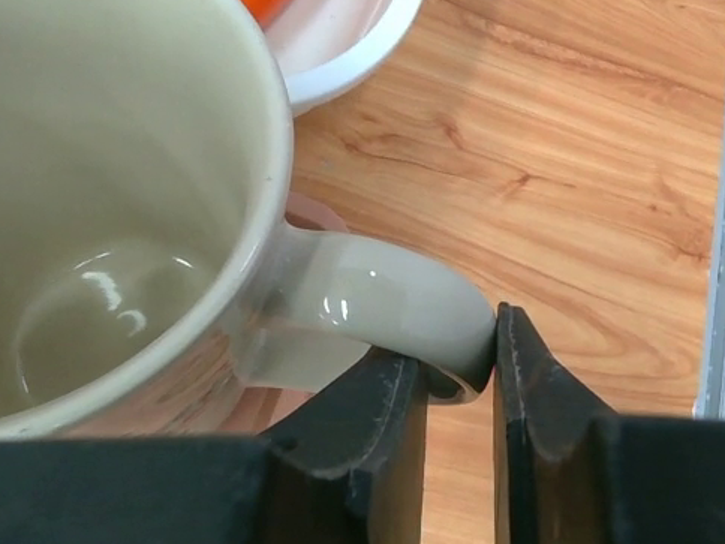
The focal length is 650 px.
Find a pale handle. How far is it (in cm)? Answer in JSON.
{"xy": [366, 291], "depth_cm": 10.8}
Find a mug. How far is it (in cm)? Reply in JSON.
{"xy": [80, 280], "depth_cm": 18.9}
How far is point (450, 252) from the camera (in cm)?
27.2
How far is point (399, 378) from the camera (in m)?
0.10
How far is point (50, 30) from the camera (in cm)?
12.0
